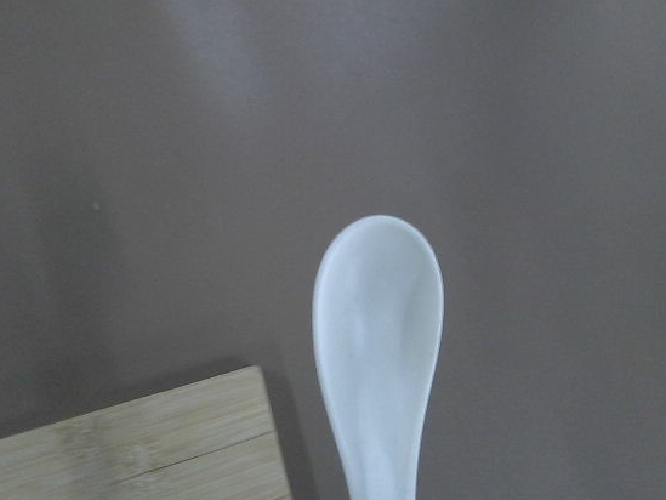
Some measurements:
What distance is point (547, 189) from the camera at? Point (547, 189) sits about 0.350 m away.
So how far away from us is point (113, 51) in this picture? Around 0.320 m.
What is the depth value of point (3, 203)? I'd estimate 0.291 m.
Estimate the camera's range to point (645, 479). The camera is 0.319 m from point (645, 479).
what depth is point (593, 24) at 0.385 m or so.
Where along the depth axis is point (484, 4), counting from the camera? The depth is 0.372 m.
i need the depth for point (488, 164) The depth is 0.346 m.
